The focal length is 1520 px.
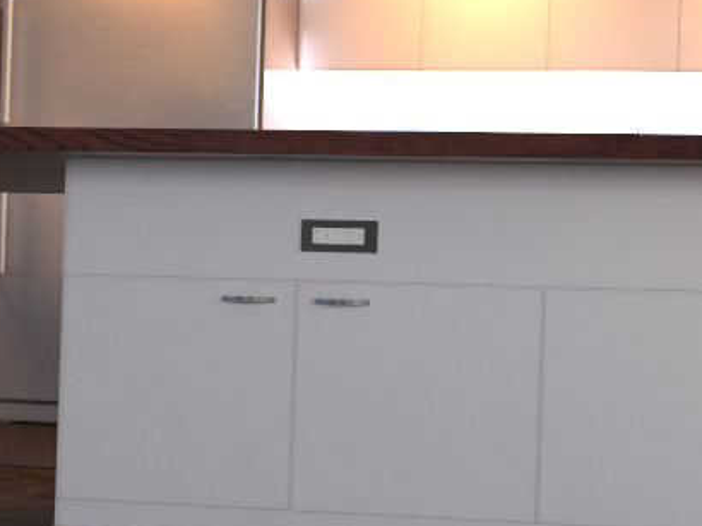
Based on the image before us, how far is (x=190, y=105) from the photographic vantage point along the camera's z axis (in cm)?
538

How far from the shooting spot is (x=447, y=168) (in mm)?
3146

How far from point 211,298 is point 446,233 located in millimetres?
517

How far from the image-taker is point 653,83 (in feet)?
19.5

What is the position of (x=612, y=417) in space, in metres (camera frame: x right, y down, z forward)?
(0.53, 0.31, 3.07)

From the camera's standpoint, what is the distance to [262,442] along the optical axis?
319cm

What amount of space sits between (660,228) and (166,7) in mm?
2786

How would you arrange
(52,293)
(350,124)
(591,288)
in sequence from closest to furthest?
(591,288) < (52,293) < (350,124)

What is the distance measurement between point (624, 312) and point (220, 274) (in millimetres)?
849

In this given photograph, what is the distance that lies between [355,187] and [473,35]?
9.12 feet

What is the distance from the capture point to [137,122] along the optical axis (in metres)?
5.40

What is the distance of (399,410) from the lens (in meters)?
3.14

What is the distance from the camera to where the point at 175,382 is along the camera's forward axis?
3.23m

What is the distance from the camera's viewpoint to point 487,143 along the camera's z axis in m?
3.02

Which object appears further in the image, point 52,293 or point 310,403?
point 52,293

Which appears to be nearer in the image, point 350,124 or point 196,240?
point 196,240

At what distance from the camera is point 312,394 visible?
3.18m

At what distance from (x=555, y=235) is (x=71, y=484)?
116 centimetres

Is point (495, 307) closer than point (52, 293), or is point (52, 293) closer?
point (495, 307)

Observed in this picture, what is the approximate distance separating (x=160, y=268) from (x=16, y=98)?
97.3 inches

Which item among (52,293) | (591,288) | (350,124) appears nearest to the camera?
(591,288)

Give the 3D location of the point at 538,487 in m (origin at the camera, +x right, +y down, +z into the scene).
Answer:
(0.38, 0.46, 3.09)

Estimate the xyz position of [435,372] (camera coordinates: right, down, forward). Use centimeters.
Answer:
(18, 23, 313)
